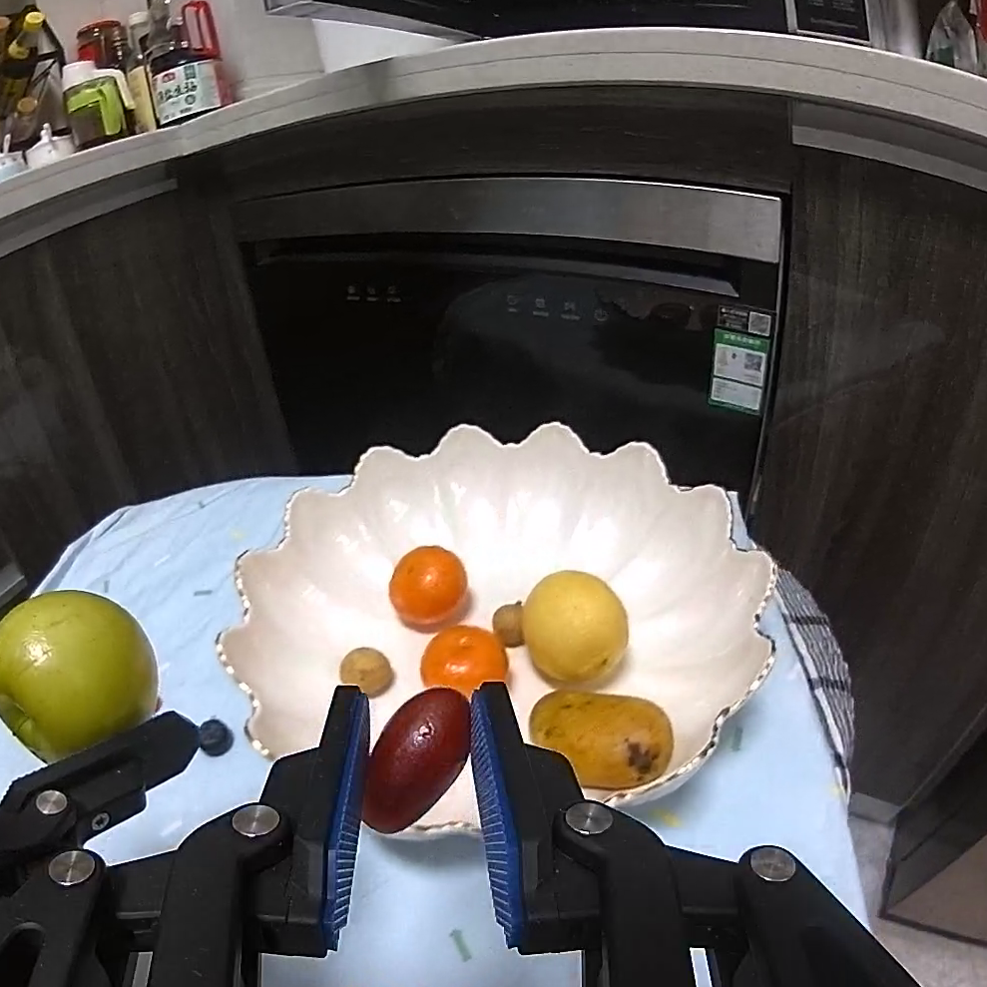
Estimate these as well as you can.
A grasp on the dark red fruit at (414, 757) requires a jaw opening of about 2 cm.
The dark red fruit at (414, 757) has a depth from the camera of 11 cm.
